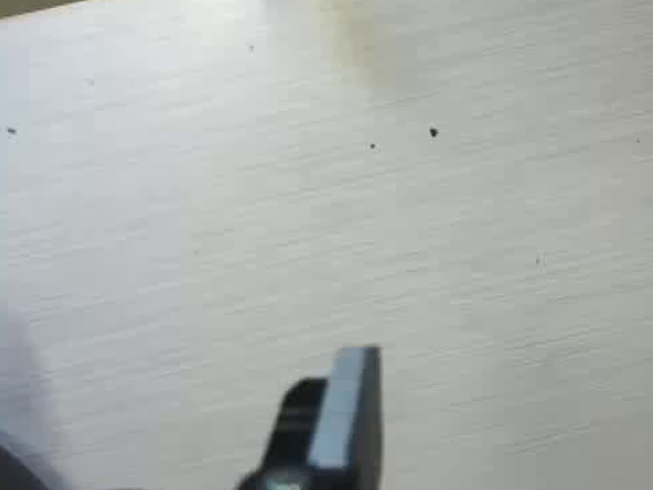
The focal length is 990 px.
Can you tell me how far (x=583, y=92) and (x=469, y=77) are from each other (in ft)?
0.195

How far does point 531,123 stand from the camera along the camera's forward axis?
0.500 m

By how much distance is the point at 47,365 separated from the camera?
531 millimetres

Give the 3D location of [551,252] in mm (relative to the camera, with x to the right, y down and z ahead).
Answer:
(118, 4, 510)

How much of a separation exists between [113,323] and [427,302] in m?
0.161

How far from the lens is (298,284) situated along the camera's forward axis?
51.9 centimetres

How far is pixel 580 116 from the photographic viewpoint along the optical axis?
0.498m

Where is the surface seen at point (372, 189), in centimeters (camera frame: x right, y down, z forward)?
(2.4, -2.9, 51.0)

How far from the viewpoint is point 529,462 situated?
528 millimetres

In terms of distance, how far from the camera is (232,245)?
0.518 meters

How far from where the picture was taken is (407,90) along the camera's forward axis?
50.2 centimetres

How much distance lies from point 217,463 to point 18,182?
0.176m

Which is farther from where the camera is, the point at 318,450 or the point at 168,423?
the point at 168,423

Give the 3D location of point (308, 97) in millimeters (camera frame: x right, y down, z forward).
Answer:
(-8, -74, 505)

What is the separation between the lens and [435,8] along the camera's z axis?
19.48 inches

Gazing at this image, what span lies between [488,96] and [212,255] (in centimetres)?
16.3

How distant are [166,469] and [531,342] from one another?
205 mm

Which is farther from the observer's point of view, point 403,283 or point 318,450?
point 403,283

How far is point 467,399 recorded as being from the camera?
1.720ft

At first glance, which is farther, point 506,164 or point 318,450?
point 506,164

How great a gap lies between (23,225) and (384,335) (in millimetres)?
189
